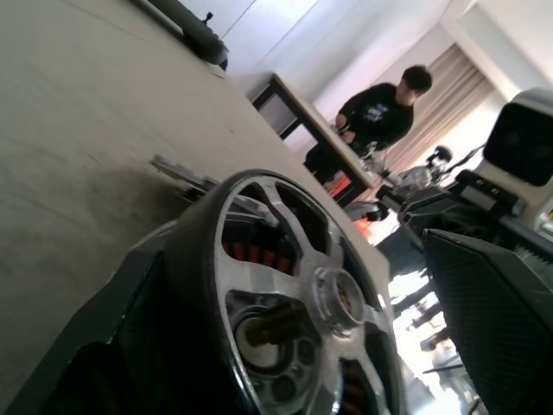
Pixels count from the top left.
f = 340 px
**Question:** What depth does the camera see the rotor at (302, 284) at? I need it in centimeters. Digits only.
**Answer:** 9.3

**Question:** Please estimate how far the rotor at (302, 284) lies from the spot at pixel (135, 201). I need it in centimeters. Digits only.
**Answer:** 9.4

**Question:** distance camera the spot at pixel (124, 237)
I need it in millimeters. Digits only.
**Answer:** 131

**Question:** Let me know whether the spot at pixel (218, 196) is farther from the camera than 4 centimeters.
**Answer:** yes

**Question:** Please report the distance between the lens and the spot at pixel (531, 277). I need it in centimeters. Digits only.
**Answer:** 6.8

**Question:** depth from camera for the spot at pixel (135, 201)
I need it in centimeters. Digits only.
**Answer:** 15.0

